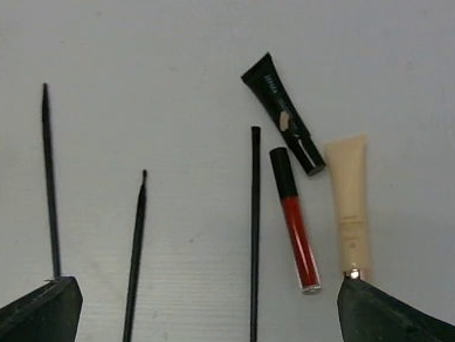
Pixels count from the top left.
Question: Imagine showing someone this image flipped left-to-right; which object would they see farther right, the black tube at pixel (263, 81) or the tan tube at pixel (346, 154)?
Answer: the black tube

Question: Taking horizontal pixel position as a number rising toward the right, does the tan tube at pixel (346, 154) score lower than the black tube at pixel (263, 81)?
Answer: no

